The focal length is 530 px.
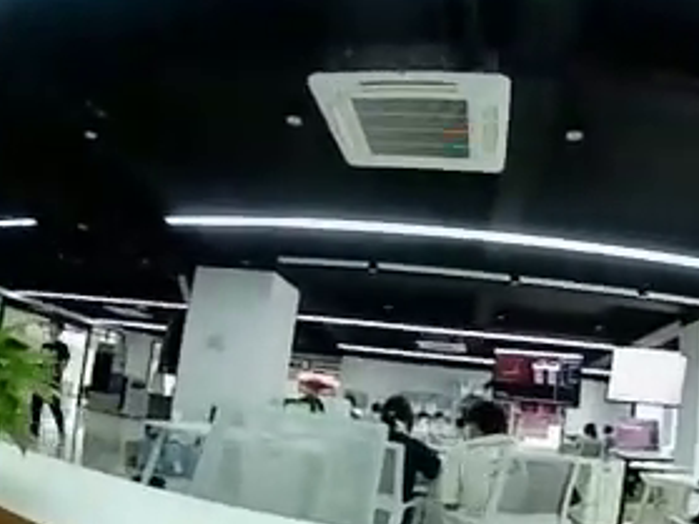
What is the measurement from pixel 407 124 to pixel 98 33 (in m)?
1.717

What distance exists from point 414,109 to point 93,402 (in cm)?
393.3

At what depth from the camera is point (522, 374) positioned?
3.300m

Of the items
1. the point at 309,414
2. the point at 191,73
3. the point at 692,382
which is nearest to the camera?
the point at 309,414

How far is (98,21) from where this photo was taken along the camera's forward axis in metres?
2.313

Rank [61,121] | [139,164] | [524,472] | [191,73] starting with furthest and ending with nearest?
[139,164] → [61,121] → [191,73] → [524,472]

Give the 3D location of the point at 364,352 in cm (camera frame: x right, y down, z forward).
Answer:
(13.4, 79.0, 459.6)

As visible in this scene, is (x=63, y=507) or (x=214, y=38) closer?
(x=63, y=507)

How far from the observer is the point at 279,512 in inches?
43.94

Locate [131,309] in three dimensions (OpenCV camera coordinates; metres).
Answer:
(-2.083, 0.410, 4.743)

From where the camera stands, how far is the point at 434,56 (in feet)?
7.890

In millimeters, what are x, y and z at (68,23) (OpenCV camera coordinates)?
(-1474, -1311, 2320)

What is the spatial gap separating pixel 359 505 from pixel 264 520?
8.90 inches

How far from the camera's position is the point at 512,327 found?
463.6 cm

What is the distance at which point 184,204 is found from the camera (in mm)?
4172

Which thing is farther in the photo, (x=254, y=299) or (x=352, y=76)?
(x=254, y=299)

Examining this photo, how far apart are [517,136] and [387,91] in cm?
88.9

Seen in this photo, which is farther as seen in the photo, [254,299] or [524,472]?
[254,299]

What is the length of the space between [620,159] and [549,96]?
0.709 meters

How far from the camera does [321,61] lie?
2550mm

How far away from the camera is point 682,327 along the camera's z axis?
15.535 feet

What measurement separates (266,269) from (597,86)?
341.9cm

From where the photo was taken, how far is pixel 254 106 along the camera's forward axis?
294.8 centimetres
